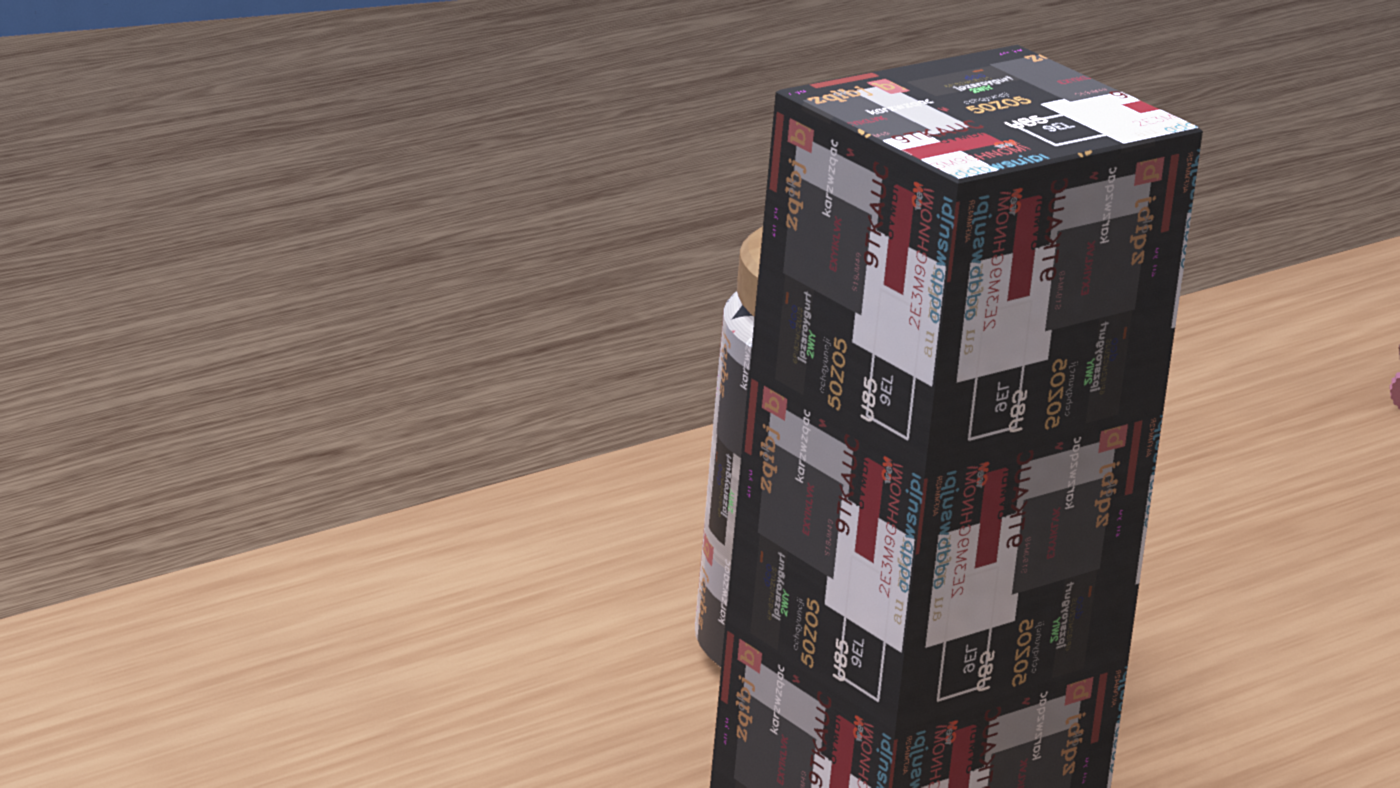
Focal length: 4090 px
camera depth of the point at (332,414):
284 cm
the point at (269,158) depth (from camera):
328 cm
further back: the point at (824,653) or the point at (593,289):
the point at (593,289)
